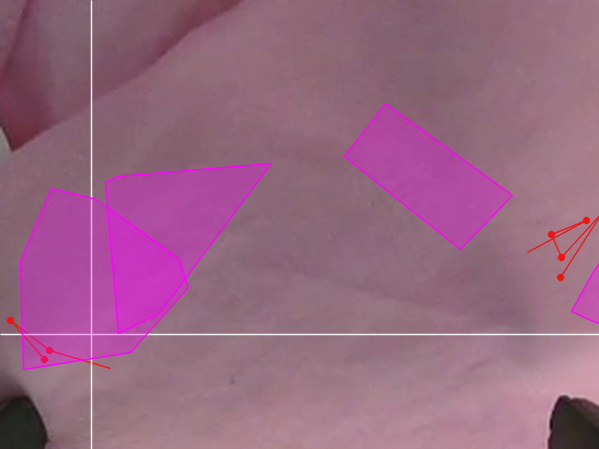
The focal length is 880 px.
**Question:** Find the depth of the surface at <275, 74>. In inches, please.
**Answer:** Estimated at 4.8 in.

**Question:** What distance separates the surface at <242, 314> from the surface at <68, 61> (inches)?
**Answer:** That's roughly 1.9 in.

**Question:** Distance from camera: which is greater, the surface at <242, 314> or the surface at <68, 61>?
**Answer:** Looks like the surface at <242, 314>.

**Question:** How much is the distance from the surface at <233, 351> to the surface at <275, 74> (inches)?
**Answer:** Roughly 1.8 in.

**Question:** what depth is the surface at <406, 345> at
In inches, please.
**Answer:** Close to 5.8 in.

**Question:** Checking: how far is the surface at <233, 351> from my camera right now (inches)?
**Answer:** Somewhere near 5.6 in.

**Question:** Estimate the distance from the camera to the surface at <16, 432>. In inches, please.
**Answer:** Around 5.4 in.

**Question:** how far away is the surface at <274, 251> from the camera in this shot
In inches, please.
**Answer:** Depth: 5.4 in.

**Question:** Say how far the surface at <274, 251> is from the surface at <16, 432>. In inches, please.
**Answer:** It's about 2.0 in.

